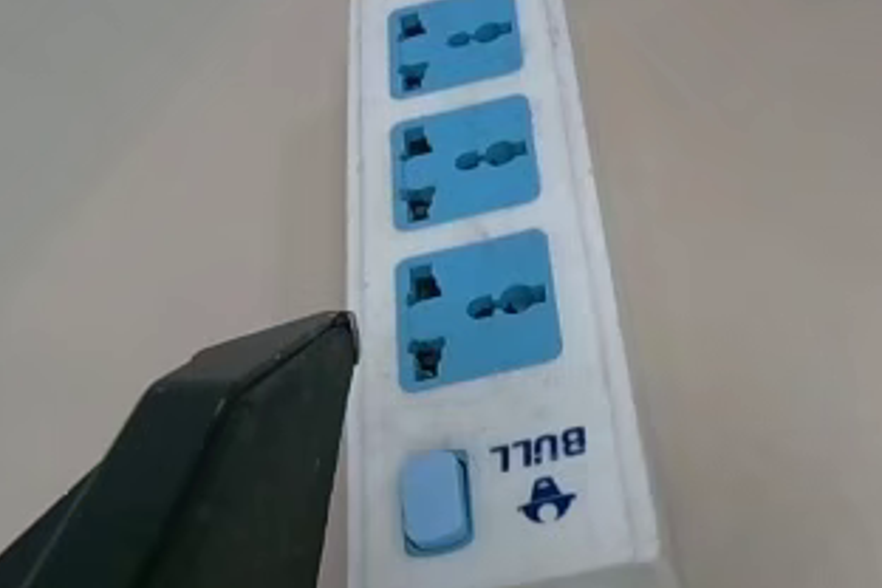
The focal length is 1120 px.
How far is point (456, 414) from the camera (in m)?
0.208
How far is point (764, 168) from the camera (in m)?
0.278
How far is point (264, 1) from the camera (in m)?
0.348
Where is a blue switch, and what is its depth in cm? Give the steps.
Position in the image: (431, 487)
Endpoints: (431, 454), (439, 552)
Apparent size = √((439 - 431)² + (552 - 454)²) = 98 px
Actual size ≈ 1.8 cm
Distance from the camera = focal length · actual size / apparent size = 1120 · 1.8 / 98 = 20.6 cm
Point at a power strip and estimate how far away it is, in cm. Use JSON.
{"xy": [501, 501], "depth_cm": 19.6}
